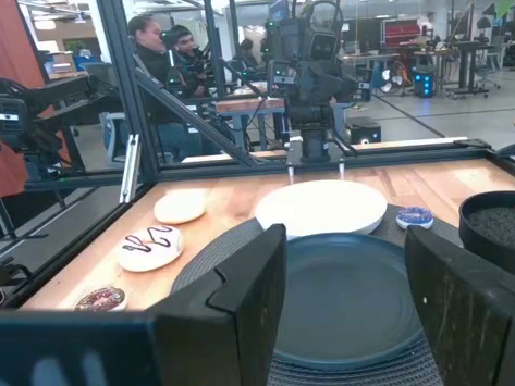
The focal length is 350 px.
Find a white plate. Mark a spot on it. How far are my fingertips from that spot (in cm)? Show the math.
Where the fingertips would meet: at (345, 250), depth ≈ 10.9 cm
White plate: at (319, 207), depth ≈ 54.9 cm
Ahead = object depth - fingertip depth = 54.9 - 10.9 = 44.0 cm
Right of the fingertips ≈ 0.3 cm
Down from the fingertips ≈ 0.7 cm
Distance = √(ahead² + right² + down²) = √(44.0² + 0.3² + 0.7²) = 44.0 cm
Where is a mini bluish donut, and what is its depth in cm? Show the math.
Position in the image: (414, 215)
Edge pixels: (396, 218), (432, 218)
Apparent span = 432 - 396 = 36 px
Physical span ≈ 4.9 cm
Depth = focal length · physical span / apparent span = 350 · 4.9 / 36 = 47.6 cm
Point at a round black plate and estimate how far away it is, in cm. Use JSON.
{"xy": [348, 321], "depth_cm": 32.5}
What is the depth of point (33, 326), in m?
0.035
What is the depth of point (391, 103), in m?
4.074
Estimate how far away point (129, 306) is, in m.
0.383
